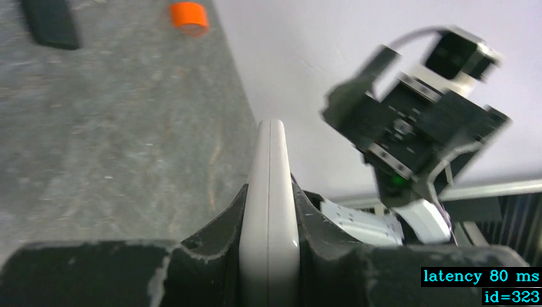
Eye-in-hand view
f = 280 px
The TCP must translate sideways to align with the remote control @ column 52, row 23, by 17.9 centimeters to the left.
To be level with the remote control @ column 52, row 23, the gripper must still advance 14.6 centimeters.
